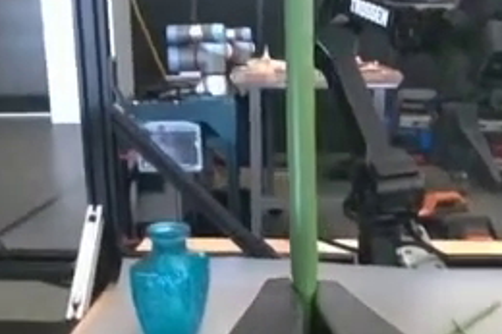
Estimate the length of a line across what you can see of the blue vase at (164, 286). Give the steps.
Actual size ≈ 7.7 cm
Opposite edges: (132, 286), (207, 286)
Apparent size = 207 - 132 = 75 px
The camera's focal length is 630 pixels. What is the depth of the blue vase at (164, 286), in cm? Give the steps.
Distance = focal length × actual size / apparent size = 630 × 7.7 / 75 = 64.7 cm
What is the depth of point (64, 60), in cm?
460.8
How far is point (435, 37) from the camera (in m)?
0.626
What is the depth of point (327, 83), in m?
0.850
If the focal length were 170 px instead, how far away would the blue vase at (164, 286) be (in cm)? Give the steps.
Distance = focal length × actual size / apparent size = 170 × 7.7 / 75 = 17.5 cm
